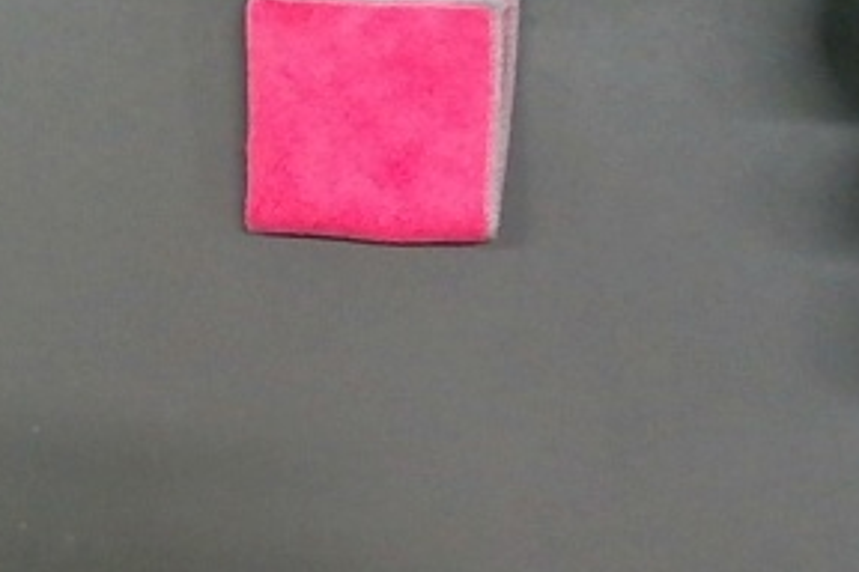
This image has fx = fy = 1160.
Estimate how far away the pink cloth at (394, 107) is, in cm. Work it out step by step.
Real span ≈ 12.2 cm
Endpoints: (249, 100), (508, 114)
Span in the image = √((508 - 249)² + (114 - 100)²) = 259 px
Distance = focal length × real span / span in the image = 1160 × 12.2 / 259 = 54.6 cm
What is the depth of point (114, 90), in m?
0.562
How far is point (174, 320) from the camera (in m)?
0.584
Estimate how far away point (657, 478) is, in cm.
58.5
